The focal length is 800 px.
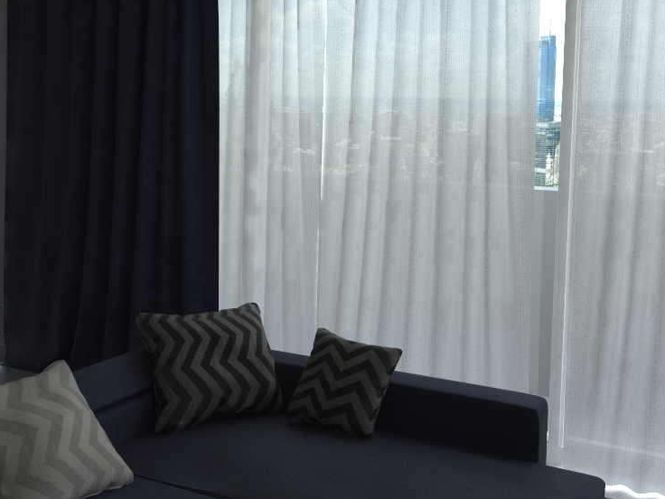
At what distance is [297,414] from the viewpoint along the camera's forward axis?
3372 mm

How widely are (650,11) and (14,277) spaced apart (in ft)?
13.1

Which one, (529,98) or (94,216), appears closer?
(529,98)

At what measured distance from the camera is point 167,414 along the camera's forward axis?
3264 millimetres

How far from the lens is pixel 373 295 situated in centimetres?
414

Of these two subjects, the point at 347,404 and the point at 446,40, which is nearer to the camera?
the point at 347,404

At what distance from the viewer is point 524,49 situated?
11.8 feet

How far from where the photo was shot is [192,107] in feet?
14.4

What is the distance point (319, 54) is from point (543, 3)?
1153mm

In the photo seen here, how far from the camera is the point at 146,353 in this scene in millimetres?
3432

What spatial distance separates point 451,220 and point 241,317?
111 cm

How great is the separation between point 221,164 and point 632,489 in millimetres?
2588

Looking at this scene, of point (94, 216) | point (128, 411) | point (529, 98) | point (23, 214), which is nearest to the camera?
point (128, 411)

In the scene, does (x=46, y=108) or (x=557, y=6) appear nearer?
(x=557, y=6)

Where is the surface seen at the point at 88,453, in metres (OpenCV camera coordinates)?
(-0.79, 0.65, 2.69)

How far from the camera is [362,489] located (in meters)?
2.82

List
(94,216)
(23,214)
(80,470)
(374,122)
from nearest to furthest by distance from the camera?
(80,470) < (374,122) < (94,216) < (23,214)

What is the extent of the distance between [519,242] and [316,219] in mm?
1066

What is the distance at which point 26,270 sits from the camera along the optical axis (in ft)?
16.7

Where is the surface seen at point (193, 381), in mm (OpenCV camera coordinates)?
(-559, 528, 3312)

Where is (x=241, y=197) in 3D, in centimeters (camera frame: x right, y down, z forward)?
(-50, -29, 444)

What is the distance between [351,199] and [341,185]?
136 millimetres

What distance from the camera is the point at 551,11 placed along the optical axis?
363 centimetres
